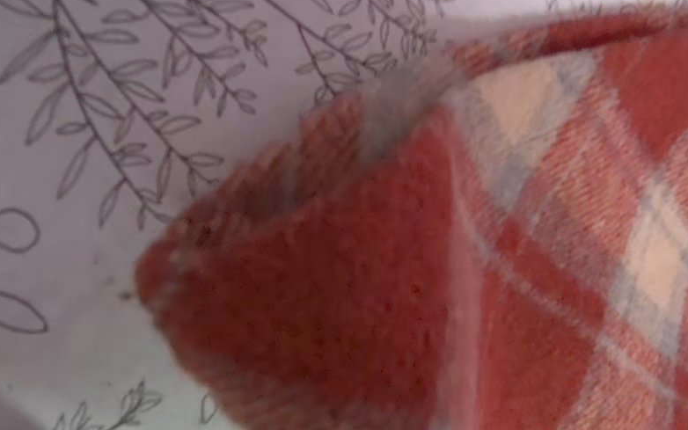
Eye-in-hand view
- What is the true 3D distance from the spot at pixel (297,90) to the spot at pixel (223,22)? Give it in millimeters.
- 17 mm.
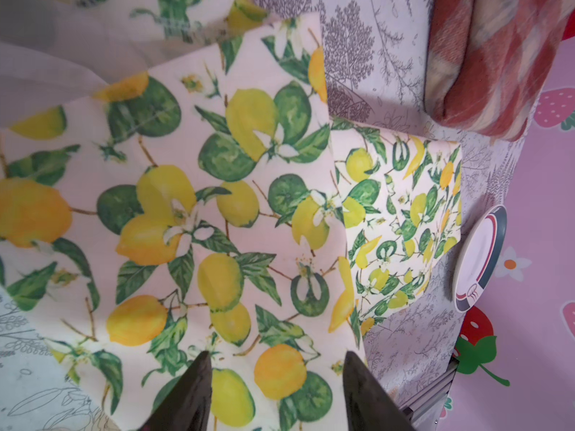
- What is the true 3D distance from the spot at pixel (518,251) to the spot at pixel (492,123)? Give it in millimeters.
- 368 mm.
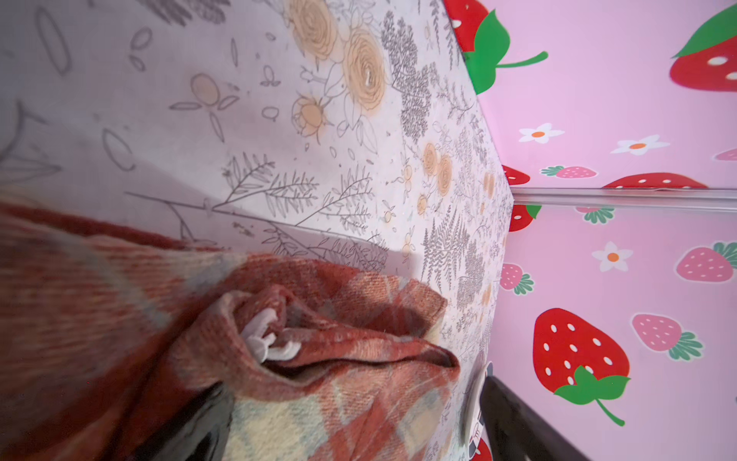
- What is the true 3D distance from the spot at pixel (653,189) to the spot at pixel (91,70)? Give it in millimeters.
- 818 mm.
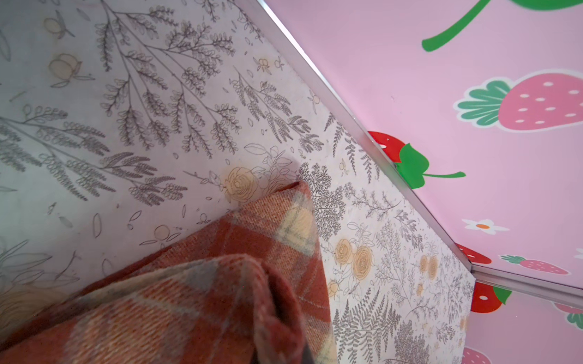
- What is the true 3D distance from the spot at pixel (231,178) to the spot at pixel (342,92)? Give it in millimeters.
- 172 mm.
